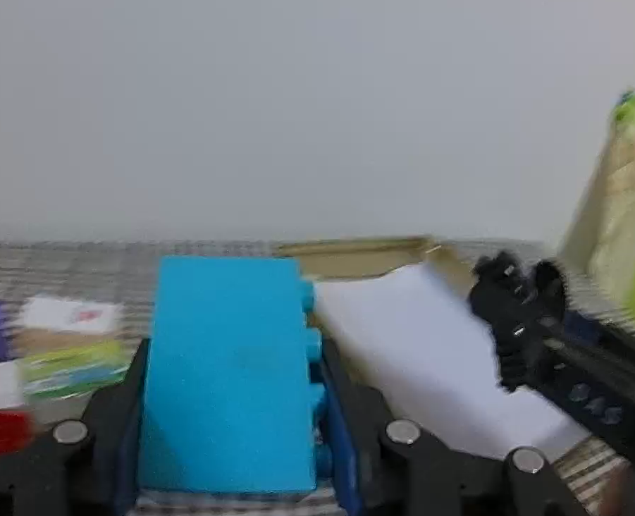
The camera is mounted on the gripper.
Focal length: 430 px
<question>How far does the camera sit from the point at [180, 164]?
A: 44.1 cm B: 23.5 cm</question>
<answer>A: 44.1 cm</answer>
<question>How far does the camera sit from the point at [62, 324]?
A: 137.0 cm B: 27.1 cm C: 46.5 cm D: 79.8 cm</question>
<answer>B: 27.1 cm</answer>
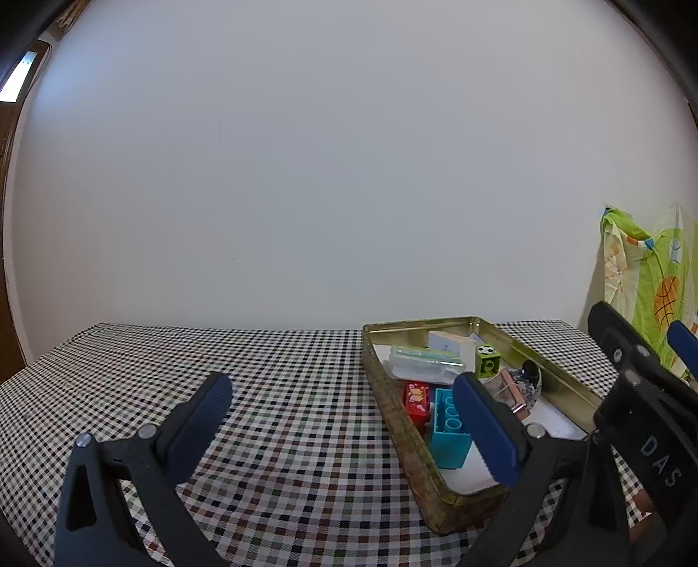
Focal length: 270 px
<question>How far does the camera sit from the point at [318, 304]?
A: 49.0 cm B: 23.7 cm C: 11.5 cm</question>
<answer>A: 49.0 cm</answer>
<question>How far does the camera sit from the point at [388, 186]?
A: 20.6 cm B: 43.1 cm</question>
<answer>B: 43.1 cm</answer>
